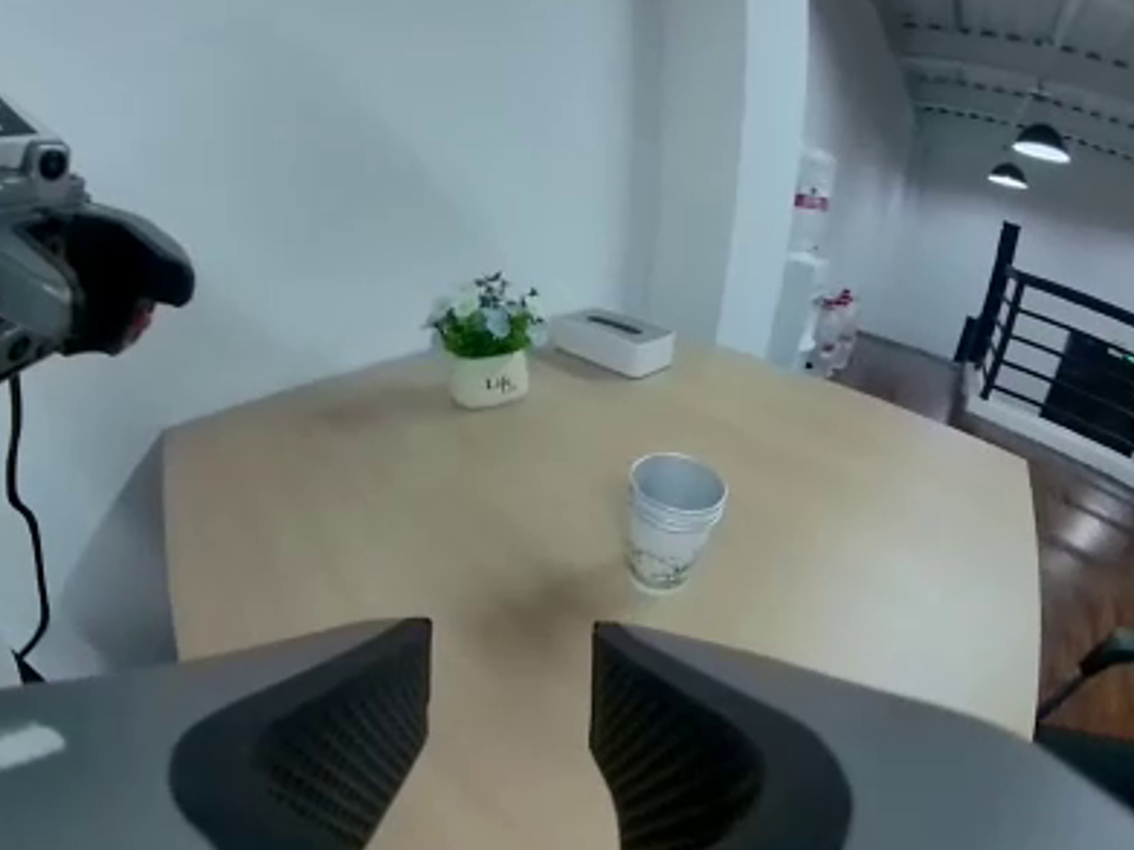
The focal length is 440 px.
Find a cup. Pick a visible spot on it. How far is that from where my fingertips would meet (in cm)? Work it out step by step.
Where the fingertips would meet: at (481, 619), depth ≈ 10.7 cm
Cup: at (677, 520), depth ≈ 31.1 cm
Forward = object depth - fingertip depth = 31.1 - 10.7 = 20.4 cm
Right of the fingertips ≈ 13.3 cm
Down from the fingertips ≈ 2.7 cm
Distance = sqrt(forward^2 + right^2 + down^2) = sqrt(20.4^2 + 13.3^2 + 2.7^2) = 24.5 cm
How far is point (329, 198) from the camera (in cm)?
68.4
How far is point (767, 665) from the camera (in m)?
0.077
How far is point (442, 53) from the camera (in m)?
0.686
